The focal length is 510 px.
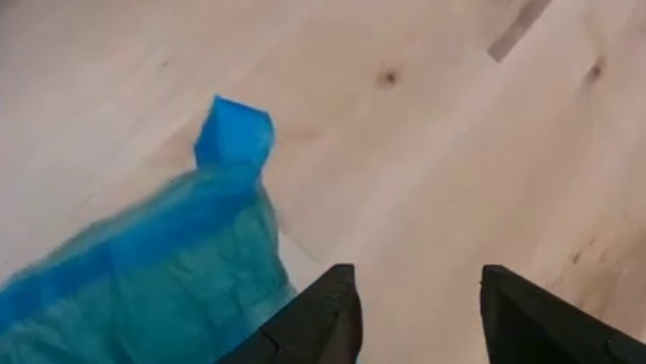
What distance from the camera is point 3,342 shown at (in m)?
0.122

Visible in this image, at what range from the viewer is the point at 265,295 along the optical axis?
0.126 meters

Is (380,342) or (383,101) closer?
(380,342)

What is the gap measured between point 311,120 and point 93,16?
0.101 meters

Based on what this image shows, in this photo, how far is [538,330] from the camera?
72 millimetres

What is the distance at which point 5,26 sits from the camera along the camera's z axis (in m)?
0.217

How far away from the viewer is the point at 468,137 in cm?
26.5

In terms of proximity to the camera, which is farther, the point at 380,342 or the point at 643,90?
the point at 643,90

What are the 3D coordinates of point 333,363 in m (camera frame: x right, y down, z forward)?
(0.002, 0.027, 0.075)

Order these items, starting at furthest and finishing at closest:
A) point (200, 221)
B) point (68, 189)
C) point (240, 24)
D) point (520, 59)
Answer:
point (520, 59) → point (240, 24) → point (68, 189) → point (200, 221)

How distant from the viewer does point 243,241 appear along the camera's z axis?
0.126 m

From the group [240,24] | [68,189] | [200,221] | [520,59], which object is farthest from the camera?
[520,59]

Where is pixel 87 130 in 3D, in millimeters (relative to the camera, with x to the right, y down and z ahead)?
(-94, -21, 216)

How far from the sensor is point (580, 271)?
265 mm

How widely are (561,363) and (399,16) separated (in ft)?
0.765

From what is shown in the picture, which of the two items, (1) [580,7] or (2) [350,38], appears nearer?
(2) [350,38]

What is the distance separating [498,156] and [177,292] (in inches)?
7.85

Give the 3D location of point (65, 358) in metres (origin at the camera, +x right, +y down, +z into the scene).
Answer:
(-0.057, 0.040, 0.119)

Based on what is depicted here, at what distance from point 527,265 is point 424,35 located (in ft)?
0.439

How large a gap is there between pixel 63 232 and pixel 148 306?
0.106 meters

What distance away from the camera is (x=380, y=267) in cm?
23.5

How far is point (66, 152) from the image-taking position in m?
0.212

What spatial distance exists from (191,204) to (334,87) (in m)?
0.143
